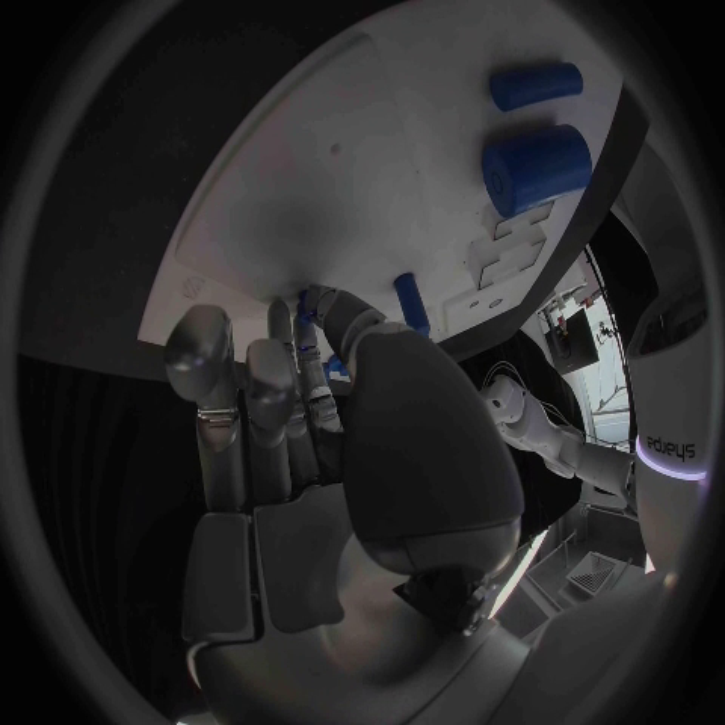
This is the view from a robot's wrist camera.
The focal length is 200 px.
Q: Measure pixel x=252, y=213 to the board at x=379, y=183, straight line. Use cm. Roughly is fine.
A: 5 centimetres
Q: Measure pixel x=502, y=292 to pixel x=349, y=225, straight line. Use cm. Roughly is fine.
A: 24 centimetres
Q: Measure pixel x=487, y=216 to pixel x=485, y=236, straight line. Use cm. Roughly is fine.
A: 2 centimetres
